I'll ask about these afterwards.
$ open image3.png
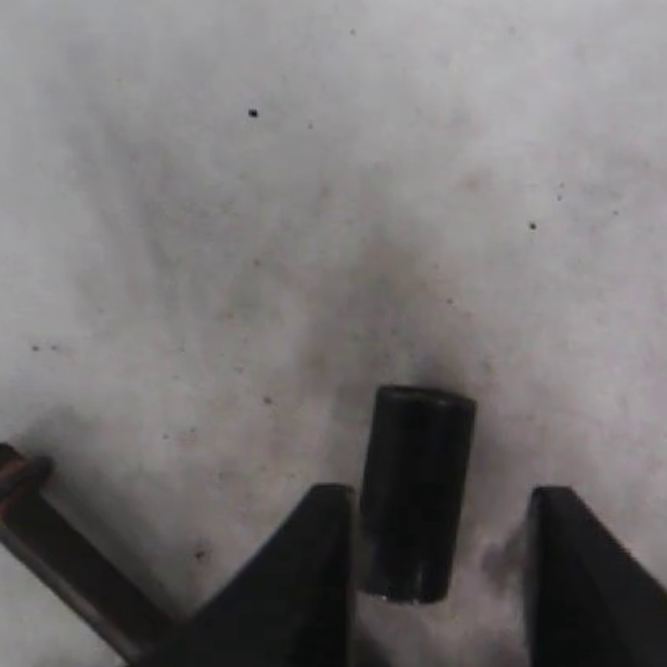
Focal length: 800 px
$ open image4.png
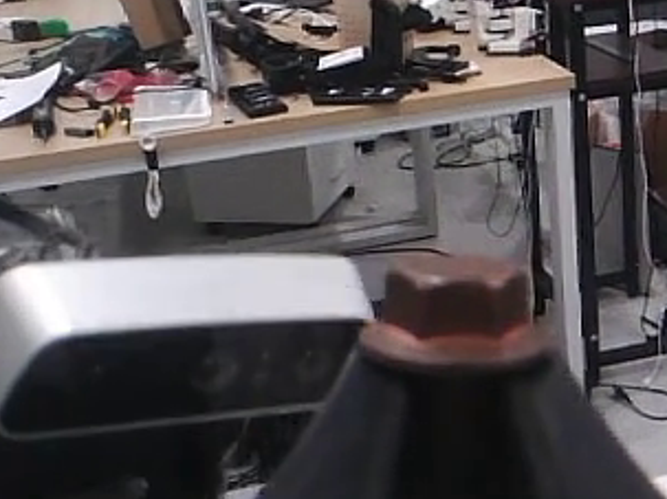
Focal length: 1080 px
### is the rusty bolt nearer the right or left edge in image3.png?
Left

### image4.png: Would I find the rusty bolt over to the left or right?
Right

